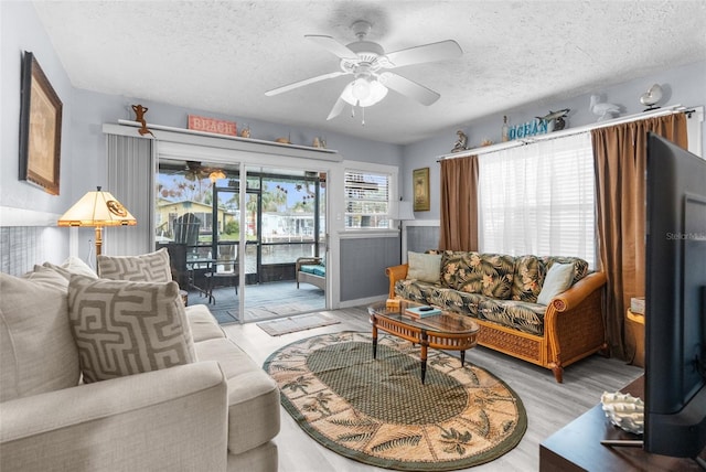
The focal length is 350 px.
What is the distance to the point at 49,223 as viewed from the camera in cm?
236

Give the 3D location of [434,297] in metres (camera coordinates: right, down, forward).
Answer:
(0.87, 0.66, 3.75)

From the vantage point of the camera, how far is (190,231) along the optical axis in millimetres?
4023

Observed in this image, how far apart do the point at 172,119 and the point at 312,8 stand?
2389mm

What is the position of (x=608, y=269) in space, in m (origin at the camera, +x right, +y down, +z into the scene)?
(2.28, 0.30, 3.13)

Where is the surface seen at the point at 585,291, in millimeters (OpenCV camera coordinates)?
(1885, 452, 2846)

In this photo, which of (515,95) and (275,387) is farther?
(515,95)

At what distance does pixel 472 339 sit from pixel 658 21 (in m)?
2.34

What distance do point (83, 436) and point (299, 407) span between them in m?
1.48

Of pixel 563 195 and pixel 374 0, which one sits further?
pixel 563 195

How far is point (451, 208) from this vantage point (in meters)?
4.62

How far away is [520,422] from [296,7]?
110 inches

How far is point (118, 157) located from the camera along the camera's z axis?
3447mm

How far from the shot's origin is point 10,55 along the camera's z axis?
5.55 feet

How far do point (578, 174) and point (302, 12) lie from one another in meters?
2.92

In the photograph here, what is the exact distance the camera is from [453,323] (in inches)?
103

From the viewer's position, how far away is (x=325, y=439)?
1.90 m

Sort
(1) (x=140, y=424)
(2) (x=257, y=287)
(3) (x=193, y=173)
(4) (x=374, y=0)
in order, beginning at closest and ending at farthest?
(1) (x=140, y=424) → (4) (x=374, y=0) → (3) (x=193, y=173) → (2) (x=257, y=287)

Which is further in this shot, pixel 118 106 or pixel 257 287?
pixel 257 287

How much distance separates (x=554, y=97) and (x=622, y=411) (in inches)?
137

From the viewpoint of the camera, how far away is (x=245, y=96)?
3490 millimetres

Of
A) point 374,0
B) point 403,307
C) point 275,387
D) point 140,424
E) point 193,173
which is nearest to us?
point 140,424

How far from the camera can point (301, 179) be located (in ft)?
15.7
